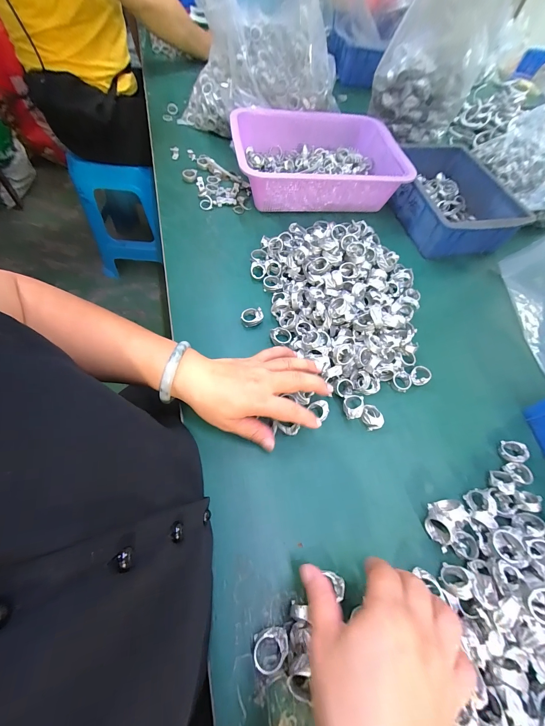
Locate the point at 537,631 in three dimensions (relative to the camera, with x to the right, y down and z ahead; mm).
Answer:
(218, 221, 230)

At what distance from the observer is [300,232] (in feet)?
1.506

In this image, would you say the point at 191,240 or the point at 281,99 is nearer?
the point at 191,240

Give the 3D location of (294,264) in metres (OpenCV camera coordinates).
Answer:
(0.032, -0.147, 0.415)

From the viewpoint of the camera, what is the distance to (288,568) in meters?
0.260

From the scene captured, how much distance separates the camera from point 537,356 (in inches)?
16.01

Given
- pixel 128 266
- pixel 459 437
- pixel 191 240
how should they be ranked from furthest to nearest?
pixel 128 266 → pixel 191 240 → pixel 459 437

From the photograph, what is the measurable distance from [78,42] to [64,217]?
96.9 cm

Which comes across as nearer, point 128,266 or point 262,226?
point 262,226

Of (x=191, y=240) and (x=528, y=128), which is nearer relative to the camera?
(x=191, y=240)

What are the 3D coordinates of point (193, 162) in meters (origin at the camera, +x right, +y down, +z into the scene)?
(-0.156, -0.396, 0.550)

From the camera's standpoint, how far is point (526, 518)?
0.962 feet

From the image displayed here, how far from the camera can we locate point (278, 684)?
0.222m

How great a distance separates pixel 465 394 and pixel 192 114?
2.498ft

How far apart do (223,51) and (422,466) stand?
2.675ft

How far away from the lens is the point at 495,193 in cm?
52.7

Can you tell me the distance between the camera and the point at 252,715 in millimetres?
213

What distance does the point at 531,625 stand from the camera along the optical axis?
0.763 ft

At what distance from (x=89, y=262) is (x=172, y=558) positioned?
4.924ft

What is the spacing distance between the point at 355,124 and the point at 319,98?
8.7 cm

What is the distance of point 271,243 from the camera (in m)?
0.444

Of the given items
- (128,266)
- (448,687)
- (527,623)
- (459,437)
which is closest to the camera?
(448,687)

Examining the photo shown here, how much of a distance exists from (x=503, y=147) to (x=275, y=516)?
75.3 centimetres
